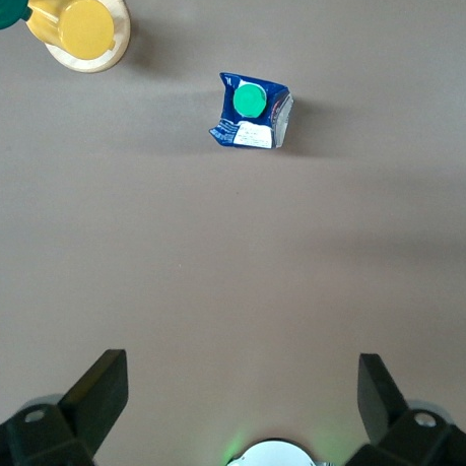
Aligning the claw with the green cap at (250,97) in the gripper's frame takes 0.8 centimetres to the left and 16.8 centimetres up.
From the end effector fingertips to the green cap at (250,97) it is 29.0 centimetres.
